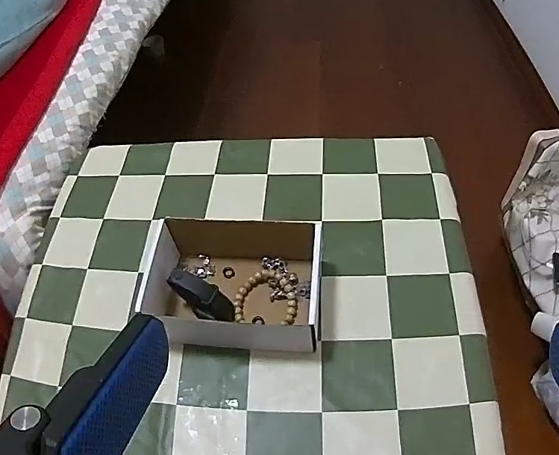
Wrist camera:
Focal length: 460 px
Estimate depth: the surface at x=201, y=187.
Somewhere near 0.620 meters.
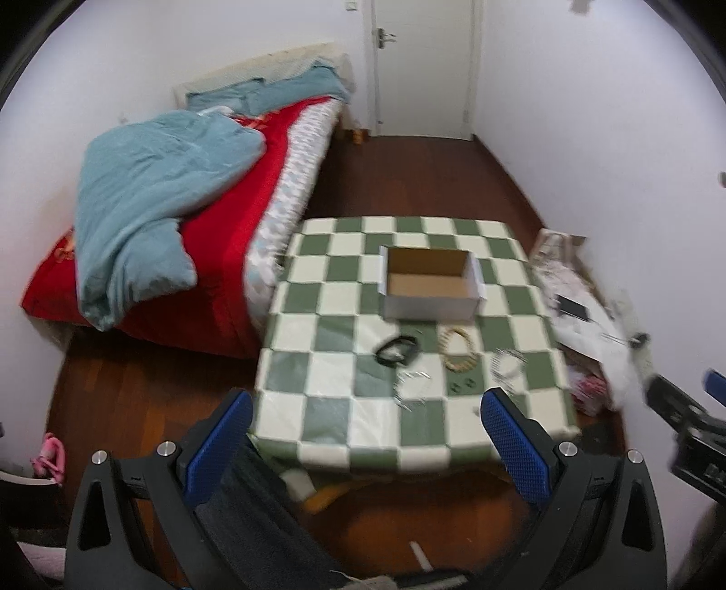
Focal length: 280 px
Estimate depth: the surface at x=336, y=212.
Somewhere near 1.436 meters.
